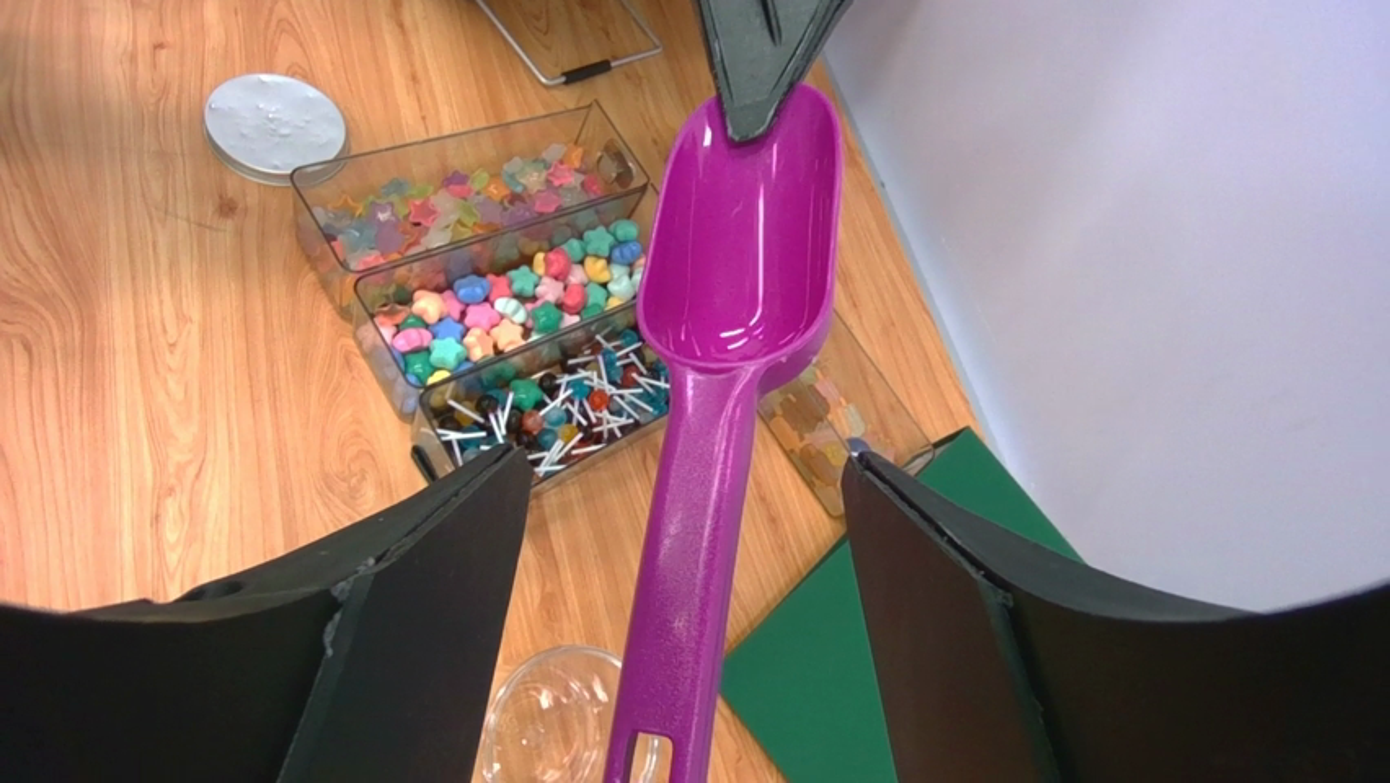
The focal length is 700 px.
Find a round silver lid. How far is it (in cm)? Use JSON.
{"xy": [273, 121], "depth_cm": 47.3}
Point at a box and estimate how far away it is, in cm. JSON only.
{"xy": [369, 196], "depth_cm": 47.1}
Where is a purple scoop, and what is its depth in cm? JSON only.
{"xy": [736, 300], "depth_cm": 22.2}
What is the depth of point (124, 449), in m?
0.376
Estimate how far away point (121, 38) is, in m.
0.462
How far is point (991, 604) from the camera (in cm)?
7.8
